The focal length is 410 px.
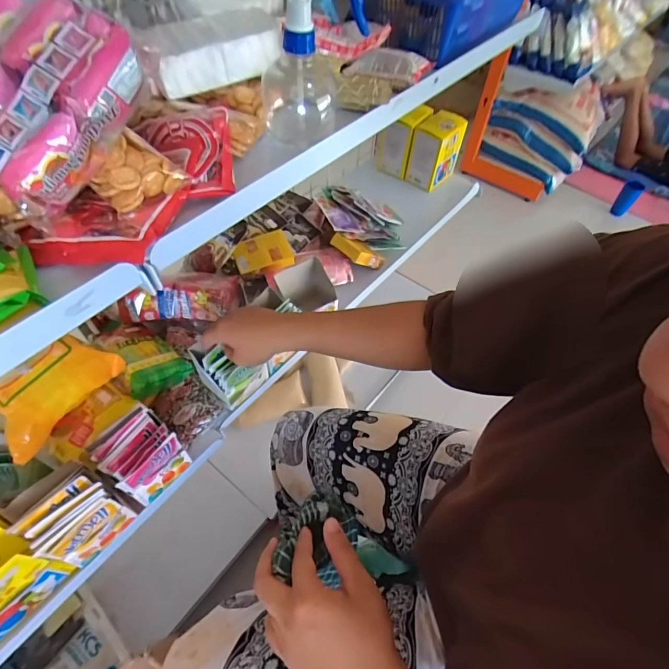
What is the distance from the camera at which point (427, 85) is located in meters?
0.563

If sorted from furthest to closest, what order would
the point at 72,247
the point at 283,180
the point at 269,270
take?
the point at 269,270, the point at 283,180, the point at 72,247

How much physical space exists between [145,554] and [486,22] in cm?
119.5

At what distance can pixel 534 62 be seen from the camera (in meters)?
1.661

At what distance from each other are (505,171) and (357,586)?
2.041m

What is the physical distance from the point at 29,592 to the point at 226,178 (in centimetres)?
49.8

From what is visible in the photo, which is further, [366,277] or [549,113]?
[549,113]

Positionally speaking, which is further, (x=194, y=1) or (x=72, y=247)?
(x=194, y=1)

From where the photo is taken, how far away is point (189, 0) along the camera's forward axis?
504 mm

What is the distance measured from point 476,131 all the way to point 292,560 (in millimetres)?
2018

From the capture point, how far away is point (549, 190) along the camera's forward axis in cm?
190.2

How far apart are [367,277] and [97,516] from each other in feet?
1.949

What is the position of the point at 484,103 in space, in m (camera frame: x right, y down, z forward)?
(0.669, -1.032, 1.812)

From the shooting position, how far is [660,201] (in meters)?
2.062

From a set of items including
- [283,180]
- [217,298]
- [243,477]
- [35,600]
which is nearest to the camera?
[283,180]

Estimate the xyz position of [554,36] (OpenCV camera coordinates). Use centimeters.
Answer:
(84.9, -115.0, 156.9)

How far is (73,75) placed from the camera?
296 mm

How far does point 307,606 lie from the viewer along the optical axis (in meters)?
0.302

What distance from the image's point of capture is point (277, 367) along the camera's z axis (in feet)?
2.186

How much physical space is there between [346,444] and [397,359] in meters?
0.193

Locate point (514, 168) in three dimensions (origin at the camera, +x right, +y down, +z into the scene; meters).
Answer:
(0.853, -0.786, 1.927)

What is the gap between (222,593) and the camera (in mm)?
845

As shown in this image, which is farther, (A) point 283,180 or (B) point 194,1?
(B) point 194,1
